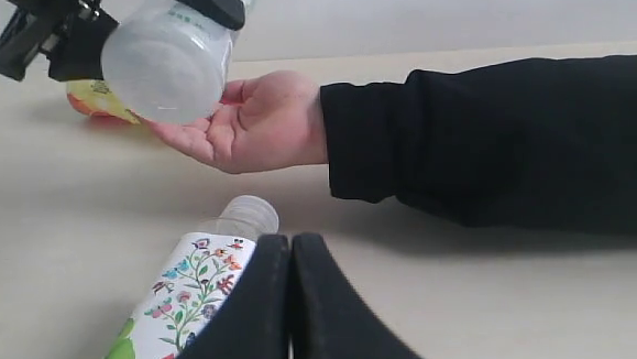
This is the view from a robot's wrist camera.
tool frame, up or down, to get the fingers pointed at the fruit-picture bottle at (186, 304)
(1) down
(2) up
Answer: (1) down
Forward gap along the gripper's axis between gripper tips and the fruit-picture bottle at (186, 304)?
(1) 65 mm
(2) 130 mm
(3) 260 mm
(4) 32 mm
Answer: (2) 130 mm
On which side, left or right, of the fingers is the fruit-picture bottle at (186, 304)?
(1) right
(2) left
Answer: (2) left
